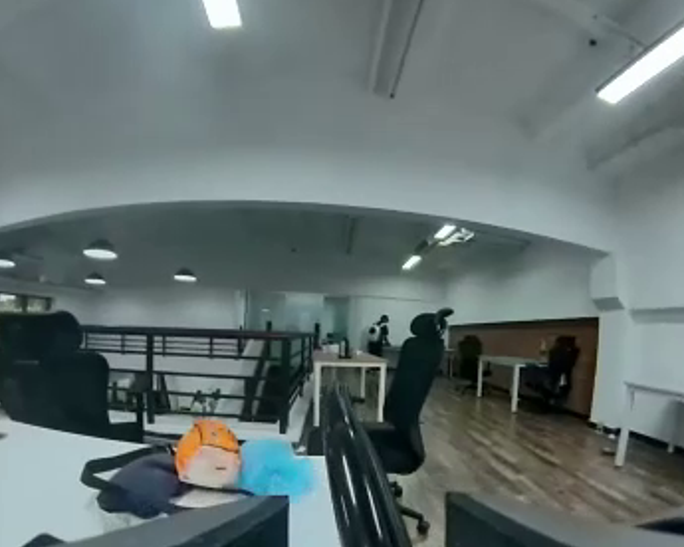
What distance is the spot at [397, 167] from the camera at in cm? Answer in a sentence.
Its depth is about 292 centimetres.

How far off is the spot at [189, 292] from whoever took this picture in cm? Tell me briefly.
Depth: 459 centimetres.

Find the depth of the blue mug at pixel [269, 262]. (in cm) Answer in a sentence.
I can't find the blue mug in this picture.

